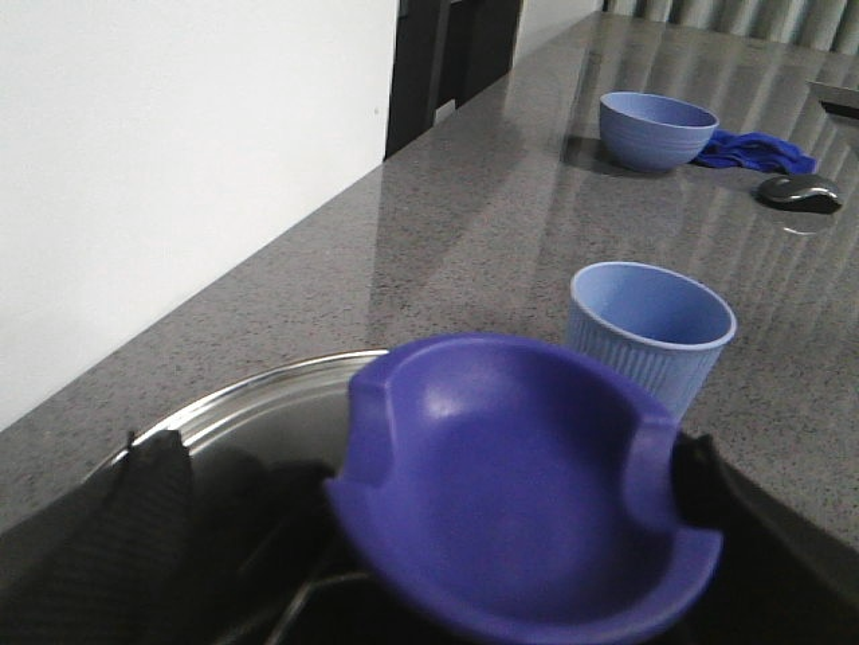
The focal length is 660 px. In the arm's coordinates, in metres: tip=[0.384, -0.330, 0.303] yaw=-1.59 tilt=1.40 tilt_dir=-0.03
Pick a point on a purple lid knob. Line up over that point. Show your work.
Purple lid knob: pixel (522, 496)
Where the gripper would land: (427, 484)
Error right in the picture ≈ 0.015 m
Error up in the picture ≈ -0.008 m
Picture right, in the arm's axes = (cos(yaw), sin(yaw)) = (cos(-1.59), sin(-1.59)) = (-0.019, -1.000)
Picture up, in the arm's axes = (-sin(yaw), cos(yaw)) = (1.000, -0.019)
Move = error right * picture right + error up * picture up = 0.015 * (-0.019, -1.000) + (-0.008) * (1.000, -0.019) = (-0.008, -0.015) m
New position = tip + move = (0.384, -0.330) + (-0.008, -0.015) = (0.376, -0.345) m
Distance to move = sqrt((-0.008)^2 + (-0.015)^2) = 0.017 m
Lined up before moving (within 0.02 m)? 0.017 < 0.02, so yes
